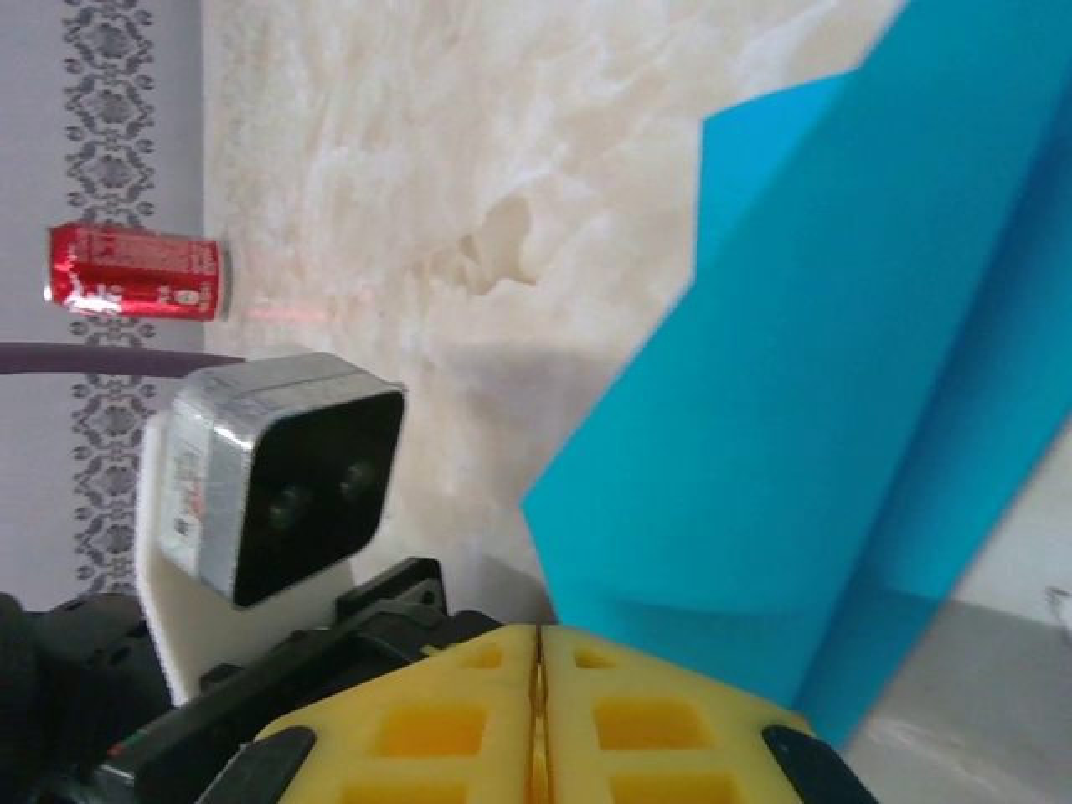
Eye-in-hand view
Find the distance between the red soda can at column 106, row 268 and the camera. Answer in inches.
18.0
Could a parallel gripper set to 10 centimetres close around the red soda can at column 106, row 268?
Yes.
